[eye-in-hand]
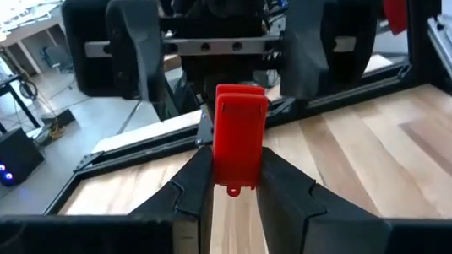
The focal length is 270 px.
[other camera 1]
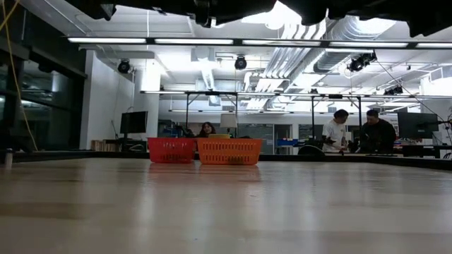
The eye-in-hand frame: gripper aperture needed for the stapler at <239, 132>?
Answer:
The physical width of the stapler at <239, 132> comes out to 16 millimetres.
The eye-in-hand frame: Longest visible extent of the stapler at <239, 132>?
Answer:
From one end to the other, the stapler at <239, 132> is roughly 40 millimetres.
